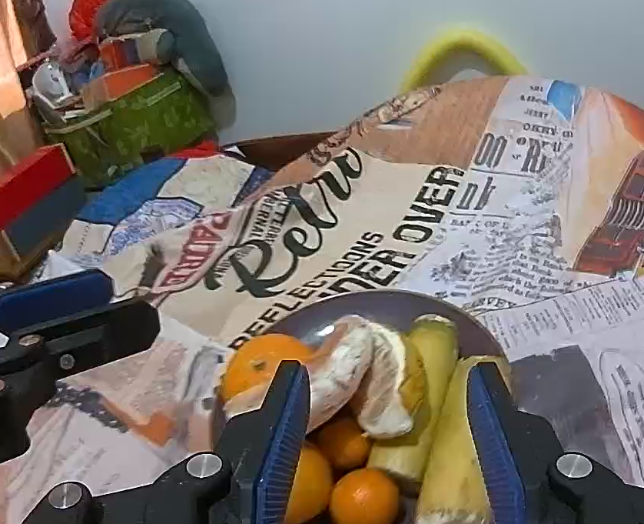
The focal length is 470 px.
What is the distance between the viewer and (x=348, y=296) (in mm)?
359

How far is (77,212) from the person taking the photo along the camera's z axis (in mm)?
1109

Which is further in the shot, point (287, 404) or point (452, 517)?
point (452, 517)

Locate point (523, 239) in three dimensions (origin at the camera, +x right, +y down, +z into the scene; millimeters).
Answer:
(179, -20, 398)

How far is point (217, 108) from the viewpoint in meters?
1.814

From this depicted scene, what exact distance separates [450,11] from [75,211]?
3.941ft

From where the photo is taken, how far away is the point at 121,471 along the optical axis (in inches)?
11.37

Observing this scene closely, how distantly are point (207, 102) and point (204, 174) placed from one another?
84.1 cm

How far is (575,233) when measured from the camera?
1.262 feet

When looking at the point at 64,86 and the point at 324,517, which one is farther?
the point at 64,86

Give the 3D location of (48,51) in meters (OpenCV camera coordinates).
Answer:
(-1.196, -0.873, 1.641)

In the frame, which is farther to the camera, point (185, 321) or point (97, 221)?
point (97, 221)

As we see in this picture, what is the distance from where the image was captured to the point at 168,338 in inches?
15.10

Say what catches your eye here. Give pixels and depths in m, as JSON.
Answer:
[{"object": "dark plate", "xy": [312, 325], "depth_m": 0.348}]

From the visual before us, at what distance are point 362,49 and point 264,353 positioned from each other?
1.393 metres

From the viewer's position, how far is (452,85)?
0.633 m

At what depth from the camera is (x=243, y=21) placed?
153.6 cm
